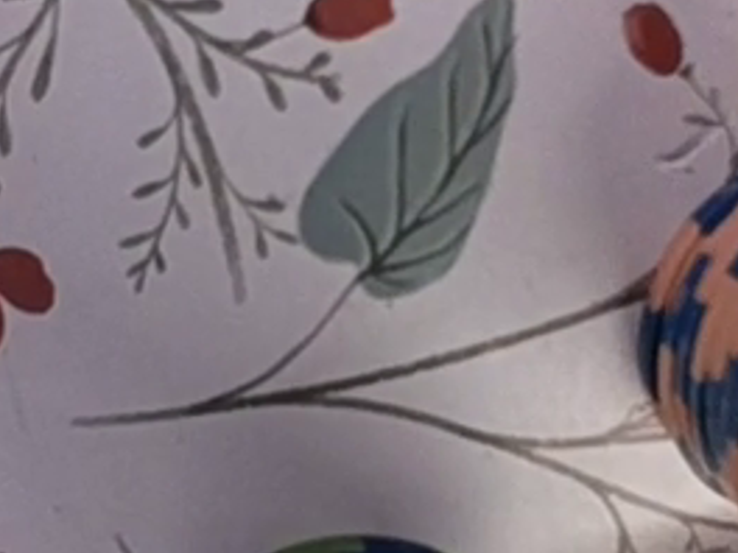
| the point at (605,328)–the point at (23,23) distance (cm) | 6.8 |
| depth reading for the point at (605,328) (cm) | 10.1 |
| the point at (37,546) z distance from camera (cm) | 10.6 |
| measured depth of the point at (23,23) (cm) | 8.7 |
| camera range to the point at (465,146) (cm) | 9.4 |
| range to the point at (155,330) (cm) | 9.8 |
